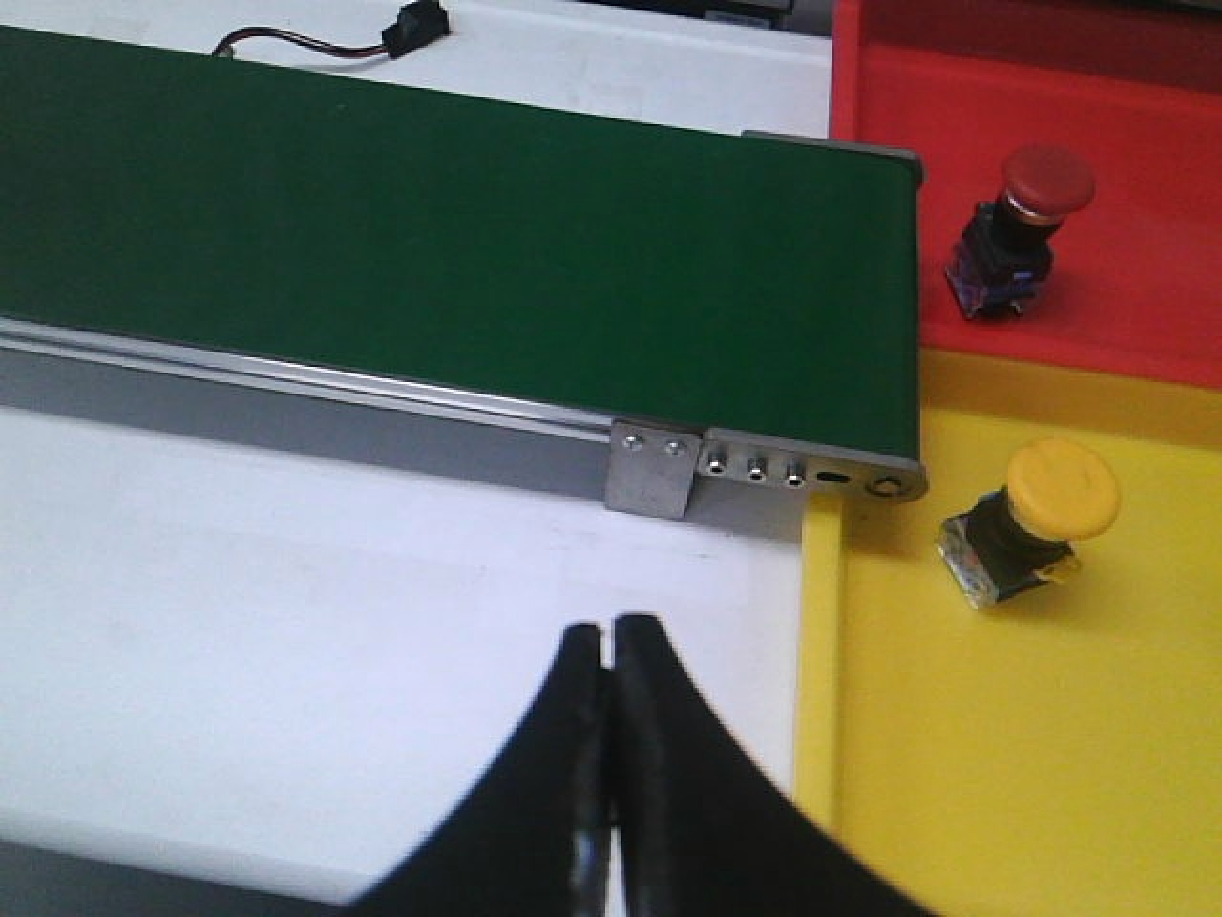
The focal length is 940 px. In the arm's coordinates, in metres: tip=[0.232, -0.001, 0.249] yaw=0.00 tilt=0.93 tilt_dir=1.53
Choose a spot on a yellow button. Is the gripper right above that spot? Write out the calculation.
Yellow button: pixel (1062, 488)
Going straight down, the gripper lands at: (593, 915)
Gap right in the image ≈ 0.161 m
Gap up in the image ≈ 0.122 m
Image right, in the arm's axes = (cos(yaw), sin(yaw)) = (cos(0.00), sin(0.00)) = (1.000, 0.000)
Image up, in the arm's axes = (-sin(yaw), cos(yaw)) = (0.000, 1.000)
Move = gap right * image right + gap up * image up = 0.161 * (1.000, 0.000) + 0.122 * (0.000, 1.000) = (0.161, 0.122) m
Goal = tip + move = (0.232, -0.001) + (0.161, 0.122) = (0.393, 0.121) m
Length of the move = sqrt(0.161^2 + 0.122^2) = 0.202 m
Lined up (within 0.02 m)? 0.202 >= 0.02, so no
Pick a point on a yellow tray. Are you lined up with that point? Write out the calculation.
Yellow tray: pixel (1016, 759)
Going straight down, the gripper lands at: (593, 915)
Gap right in the image ≈ 0.156 m
Gap up in the image ≈ 0.050 m
Image right, in the arm's axes = (cos(yaw), sin(yaw)) = (cos(0.00), sin(0.00)) = (1.000, 0.000)
Image up, in the arm's axes = (-sin(yaw), cos(yaw)) = (0.000, 1.000)
Move = gap right * image right + gap up * image up = 0.156 * (1.000, 0.000) + 0.050 * (0.000, 1.000) = (0.156, 0.050) m
Goal = tip + move = (0.232, -0.001) + (0.156, 0.050) = (0.388, 0.049) m
Length of the move = sqrt(0.156^2 + 0.050^2) = 0.164 m
Lined up (within 0.02 m)? 0.164 >= 0.02, so no
